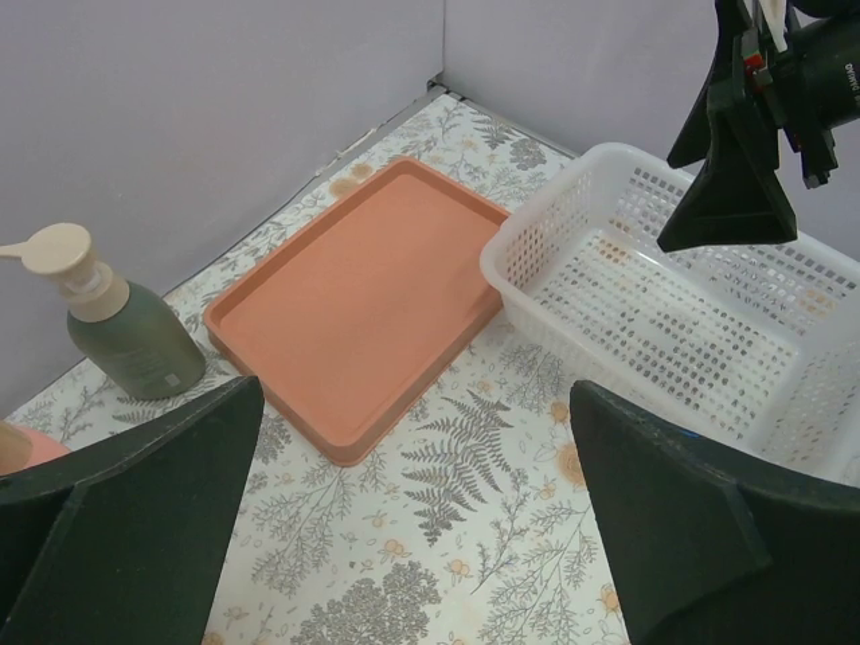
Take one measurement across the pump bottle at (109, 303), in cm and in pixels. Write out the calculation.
Real size ≈ 7.1 cm
Edges: (72, 341), (130, 283)
Size in the image = √((130 − 72)² + (341 − 283)²) = 82 px
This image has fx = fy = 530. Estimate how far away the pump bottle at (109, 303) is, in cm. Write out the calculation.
Depth = focal length × real size / size in the image = 530 × 7.1 / 82 = 45.9 cm
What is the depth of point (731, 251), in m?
0.589
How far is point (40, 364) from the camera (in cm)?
54.1
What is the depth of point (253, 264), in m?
0.635
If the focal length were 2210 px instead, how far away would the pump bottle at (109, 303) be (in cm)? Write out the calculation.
Depth = focal length × real size / size in the image = 2210 × 7.1 / 82 = 191.4 cm
